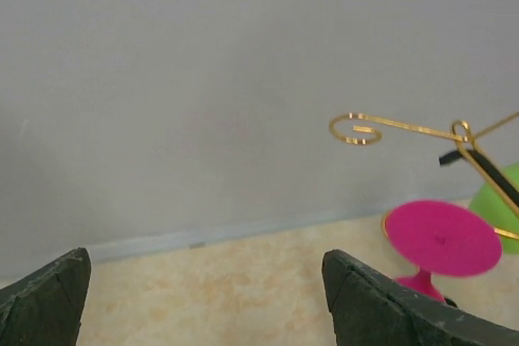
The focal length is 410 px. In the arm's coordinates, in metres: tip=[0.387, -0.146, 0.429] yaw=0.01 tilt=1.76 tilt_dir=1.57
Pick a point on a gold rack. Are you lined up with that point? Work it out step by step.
Gold rack: pixel (460, 133)
Where the gripper would land, going straight down: below the picture
Gap right in the picture ≈ 0.252 m
Gap up in the picture ≈ 0.278 m
Picture right, in the arm's axes = (cos(yaw), sin(yaw)) = (cos(0.01), sin(0.01)) = (1.000, 0.010)
Picture up, in the arm's axes = (-sin(yaw), cos(yaw)) = (-0.010, 1.000)
Move = gap right × picture right + gap up × picture up = 0.252 × (1.000, 0.010) + 0.278 × (-0.010, 1.000) = (0.249, 0.281) m
New position = tip + move = (0.387, -0.146) + (0.249, 0.281) = (0.636, 0.135) m
Length of the move = √(0.249² + 0.281²) = 0.375 m
Lined up (within 0.02 m)? 0.375 ≥ 0.02, so no
